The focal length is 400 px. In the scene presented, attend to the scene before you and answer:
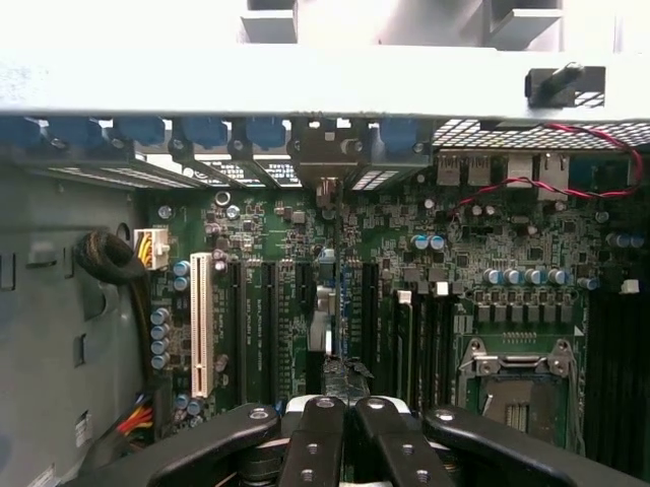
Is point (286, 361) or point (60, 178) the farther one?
point (286, 361)

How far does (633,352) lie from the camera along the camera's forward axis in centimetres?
25.2

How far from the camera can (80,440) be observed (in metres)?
0.190

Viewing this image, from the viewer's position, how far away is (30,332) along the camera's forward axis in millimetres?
157

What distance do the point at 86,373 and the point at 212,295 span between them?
7.8 centimetres

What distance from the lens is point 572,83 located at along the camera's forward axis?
9.5 cm

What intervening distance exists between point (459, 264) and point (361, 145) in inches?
5.60

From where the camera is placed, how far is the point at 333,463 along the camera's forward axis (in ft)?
0.258

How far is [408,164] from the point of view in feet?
0.448

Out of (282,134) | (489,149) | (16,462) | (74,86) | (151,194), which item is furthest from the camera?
(151,194)

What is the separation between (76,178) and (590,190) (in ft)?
0.927

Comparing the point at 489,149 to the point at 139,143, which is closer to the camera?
the point at 139,143

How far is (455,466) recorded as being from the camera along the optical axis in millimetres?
94

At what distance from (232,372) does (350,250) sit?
107 mm

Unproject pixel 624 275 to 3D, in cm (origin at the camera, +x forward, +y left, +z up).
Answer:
(24.9, -18.9, -1.7)

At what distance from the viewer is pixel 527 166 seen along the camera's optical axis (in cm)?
21.6

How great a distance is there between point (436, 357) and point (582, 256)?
112 millimetres

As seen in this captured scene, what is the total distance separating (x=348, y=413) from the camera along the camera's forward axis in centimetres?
11.4

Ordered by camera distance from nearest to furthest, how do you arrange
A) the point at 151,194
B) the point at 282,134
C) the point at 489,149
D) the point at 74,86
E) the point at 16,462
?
the point at 74,86
the point at 282,134
the point at 16,462
the point at 489,149
the point at 151,194

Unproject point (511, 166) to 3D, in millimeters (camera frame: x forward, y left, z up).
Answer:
(216, -102, 44)

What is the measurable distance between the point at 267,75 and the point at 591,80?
0.078 meters

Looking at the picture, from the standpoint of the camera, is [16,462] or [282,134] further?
[16,462]

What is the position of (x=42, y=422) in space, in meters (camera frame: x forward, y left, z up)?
(0.164, 0.117, -0.072)
